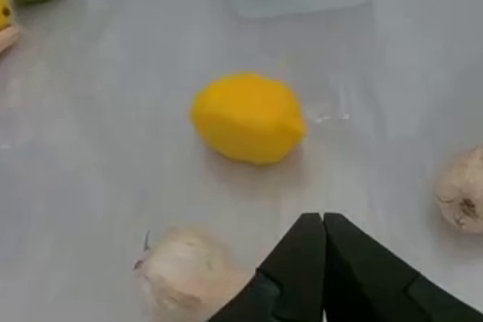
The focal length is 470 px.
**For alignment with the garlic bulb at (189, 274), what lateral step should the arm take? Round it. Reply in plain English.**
Something like 5 cm left.

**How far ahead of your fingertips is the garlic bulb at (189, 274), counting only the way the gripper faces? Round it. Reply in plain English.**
About 8 cm.

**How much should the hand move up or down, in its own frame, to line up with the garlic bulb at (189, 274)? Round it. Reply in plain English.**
I'd say 7 cm down.

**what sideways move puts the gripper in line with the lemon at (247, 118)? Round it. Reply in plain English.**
About 3 cm left.

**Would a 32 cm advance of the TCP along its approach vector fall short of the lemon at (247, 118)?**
no

